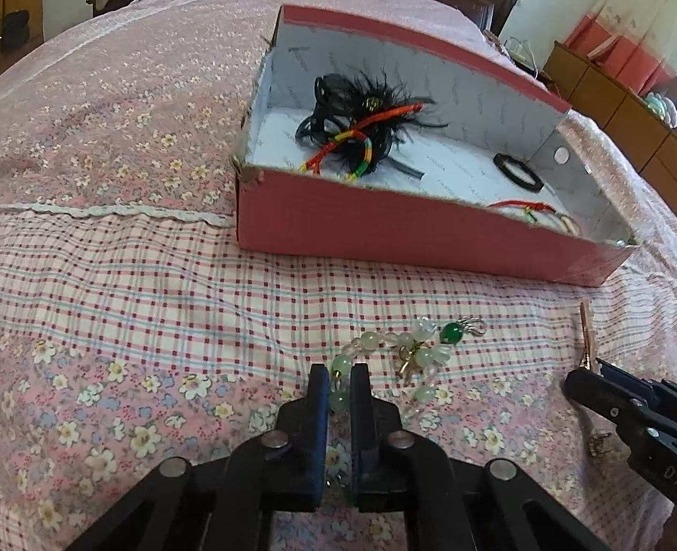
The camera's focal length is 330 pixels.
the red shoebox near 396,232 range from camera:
13.7 centimeters
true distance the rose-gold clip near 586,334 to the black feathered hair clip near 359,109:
19.5 centimeters
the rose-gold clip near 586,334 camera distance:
16.0 centimeters
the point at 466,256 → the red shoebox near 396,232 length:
4.2 centimeters
